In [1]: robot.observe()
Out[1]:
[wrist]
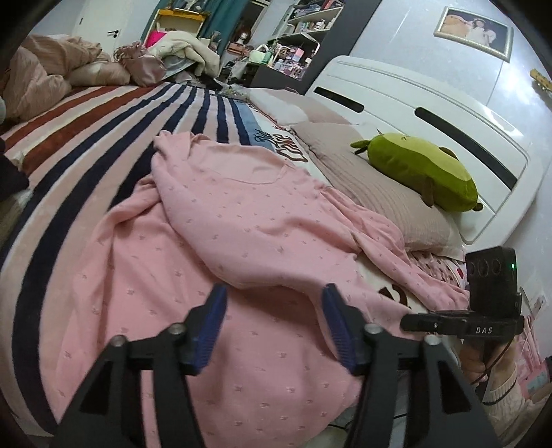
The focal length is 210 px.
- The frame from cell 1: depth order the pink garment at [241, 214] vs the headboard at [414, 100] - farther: The headboard.
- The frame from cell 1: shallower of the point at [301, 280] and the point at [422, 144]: The point at [301, 280].
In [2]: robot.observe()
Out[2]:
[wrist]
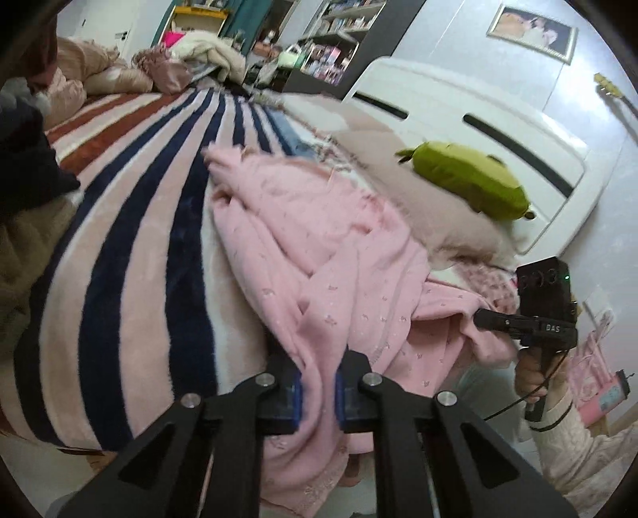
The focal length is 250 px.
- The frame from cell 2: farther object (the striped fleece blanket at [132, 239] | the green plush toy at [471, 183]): The green plush toy.
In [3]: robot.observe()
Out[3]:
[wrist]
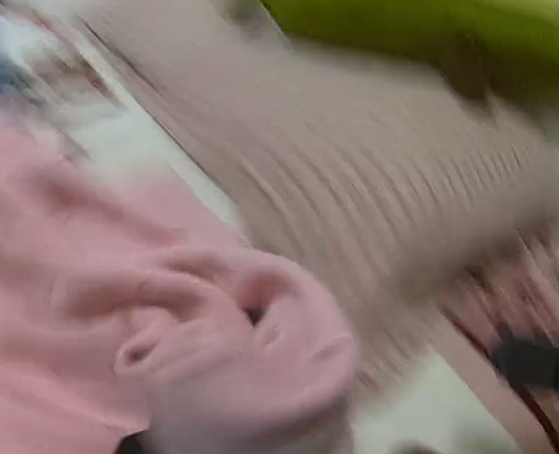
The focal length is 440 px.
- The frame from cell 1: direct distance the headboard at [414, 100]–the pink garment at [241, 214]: 97.1 cm.
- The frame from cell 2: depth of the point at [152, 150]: 31.2 cm.
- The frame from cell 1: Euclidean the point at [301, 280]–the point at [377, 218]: 28.0 cm.
